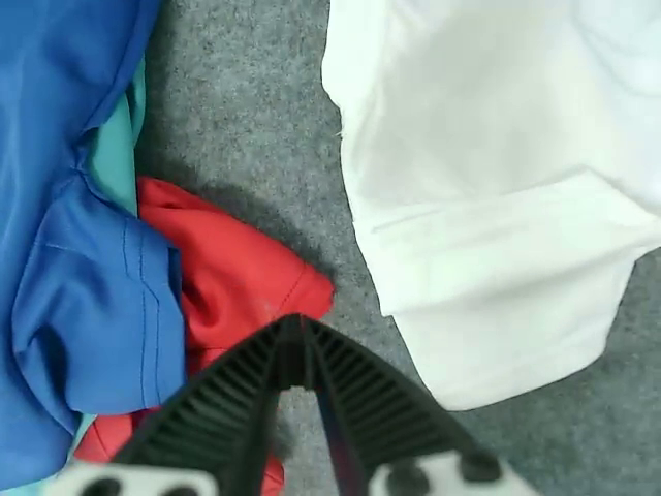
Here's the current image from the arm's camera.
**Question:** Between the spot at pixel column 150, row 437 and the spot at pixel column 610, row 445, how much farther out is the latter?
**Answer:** 15.3 centimetres.

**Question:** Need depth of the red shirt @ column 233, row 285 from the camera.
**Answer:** 20.4 centimetres.

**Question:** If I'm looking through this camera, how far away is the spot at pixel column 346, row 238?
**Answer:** 23.6 centimetres.

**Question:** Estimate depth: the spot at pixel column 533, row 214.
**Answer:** 23.1 centimetres.

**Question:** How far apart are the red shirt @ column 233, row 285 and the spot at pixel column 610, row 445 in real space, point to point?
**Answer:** 20.6 centimetres.

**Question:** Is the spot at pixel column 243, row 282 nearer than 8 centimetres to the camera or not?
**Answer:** No.

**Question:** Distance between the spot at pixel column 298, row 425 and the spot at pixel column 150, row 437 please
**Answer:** 17.0 centimetres.

